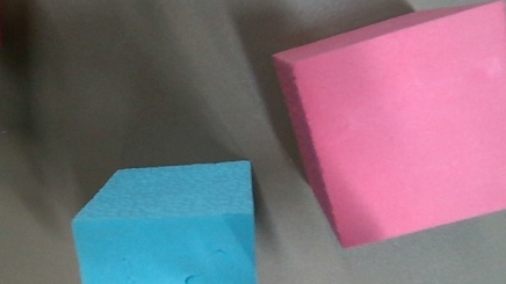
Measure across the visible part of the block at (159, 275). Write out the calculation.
Actual size ≈ 5.5 cm
Edges: (82, 280), (255, 270)
Size in pixels = √((255 - 82)² + (280 - 270)²) = 173 px
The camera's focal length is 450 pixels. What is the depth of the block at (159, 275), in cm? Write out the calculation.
Depth = focal length · actual size / size in pixels = 450 · 5.5 / 173 = 14.3 cm
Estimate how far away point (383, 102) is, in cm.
12.4
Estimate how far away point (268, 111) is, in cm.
18.5
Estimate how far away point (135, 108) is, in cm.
18.8
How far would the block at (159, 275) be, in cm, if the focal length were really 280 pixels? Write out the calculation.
Depth = focal length · actual size / size in pixels = 280 · 5.5 / 173 = 8.9 cm
